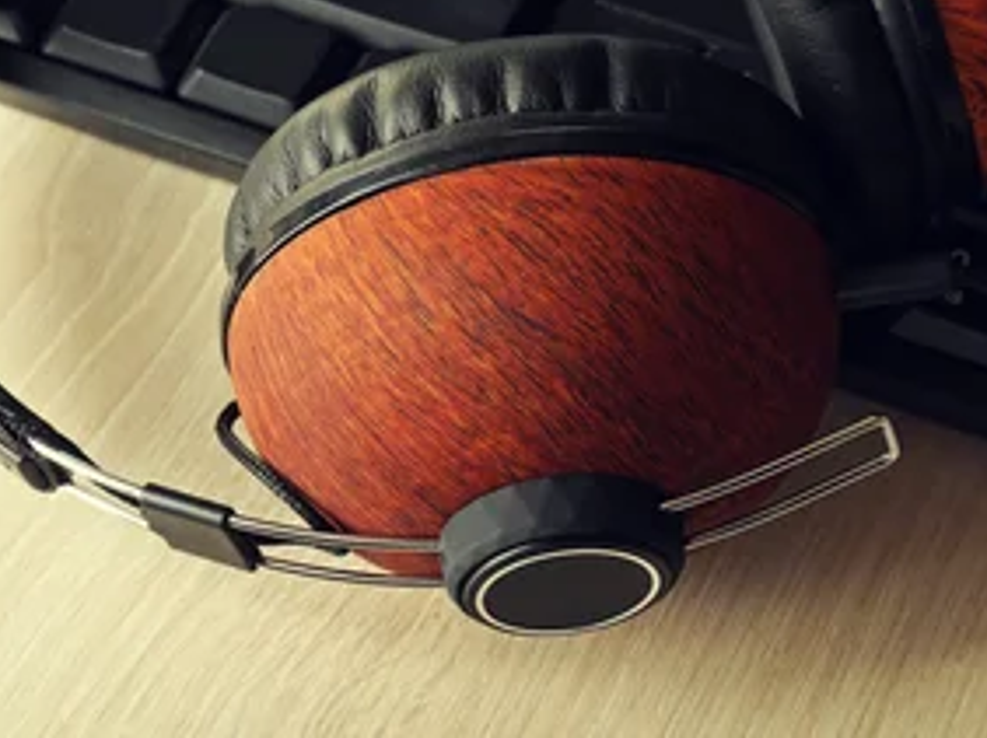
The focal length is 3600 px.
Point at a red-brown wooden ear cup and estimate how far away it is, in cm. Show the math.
Position in the image: (526, 278)
Edge pixels: (232, 327), (820, 236)
Apparent size = sqrt((820 - 232)^2 + (327 - 236)^2) = 595 px
True size ≈ 7.5 cm
Depth = focal length * true size / apparent size = 3600 * 7.5 / 595 = 45.4 cm
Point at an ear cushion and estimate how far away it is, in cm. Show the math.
Position in the image: (512, 127)
Edge pixels: (246, 169), (785, 106)
Apparent size = sqrt((785 - 246)^2 + (169 - 106)^2) = 543 px
True size ≈ 6.9 cm
Depth = focal length * true size / apparent size = 3600 * 6.9 / 543 = 45.7 cm
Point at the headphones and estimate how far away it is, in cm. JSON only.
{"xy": [554, 187], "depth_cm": 45.0}
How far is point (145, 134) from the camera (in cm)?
53.7
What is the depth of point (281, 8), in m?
0.537
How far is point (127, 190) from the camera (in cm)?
54.2
